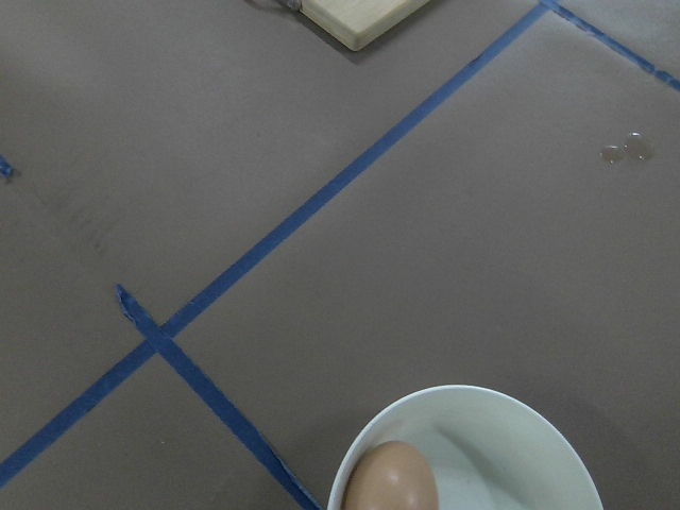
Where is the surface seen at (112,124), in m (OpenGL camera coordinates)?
(-0.149, 0.087, -0.322)

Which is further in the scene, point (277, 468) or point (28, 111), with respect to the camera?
point (28, 111)

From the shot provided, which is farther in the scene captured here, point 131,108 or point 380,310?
point 131,108

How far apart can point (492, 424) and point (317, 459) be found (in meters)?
0.089

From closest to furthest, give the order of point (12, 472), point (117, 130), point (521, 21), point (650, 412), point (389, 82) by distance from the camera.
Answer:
point (12, 472) < point (650, 412) < point (117, 130) < point (389, 82) < point (521, 21)

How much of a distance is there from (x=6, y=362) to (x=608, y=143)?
39.8 centimetres

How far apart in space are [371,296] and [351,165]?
0.302ft

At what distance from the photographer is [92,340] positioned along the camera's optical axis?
0.868 ft

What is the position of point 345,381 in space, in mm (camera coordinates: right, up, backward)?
(3, -67, -268)

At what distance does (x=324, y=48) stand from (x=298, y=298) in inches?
7.68

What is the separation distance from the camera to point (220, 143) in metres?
0.323

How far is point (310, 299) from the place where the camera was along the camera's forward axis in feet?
0.935

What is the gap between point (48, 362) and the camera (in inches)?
10.14

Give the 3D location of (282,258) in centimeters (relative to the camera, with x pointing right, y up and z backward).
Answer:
(-3.5, 0.0, -29.4)

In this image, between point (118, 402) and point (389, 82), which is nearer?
point (118, 402)

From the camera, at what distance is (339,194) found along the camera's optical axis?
0.315m

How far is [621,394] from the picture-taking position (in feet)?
0.906

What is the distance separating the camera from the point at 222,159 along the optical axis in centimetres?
31.8

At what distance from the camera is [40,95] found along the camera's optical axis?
1.073 ft

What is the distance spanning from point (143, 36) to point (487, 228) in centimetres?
27.6

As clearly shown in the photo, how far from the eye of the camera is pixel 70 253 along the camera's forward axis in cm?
28.3

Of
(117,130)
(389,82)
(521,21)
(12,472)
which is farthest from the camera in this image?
(521,21)

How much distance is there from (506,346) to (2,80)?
367 millimetres
